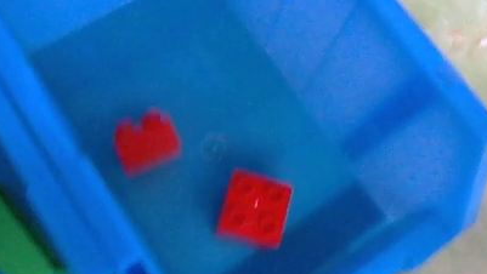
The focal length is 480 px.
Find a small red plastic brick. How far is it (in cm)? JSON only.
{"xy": [256, 204], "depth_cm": 24.1}
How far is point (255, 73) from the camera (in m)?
0.302
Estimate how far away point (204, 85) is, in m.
0.297
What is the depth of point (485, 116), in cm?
18.8
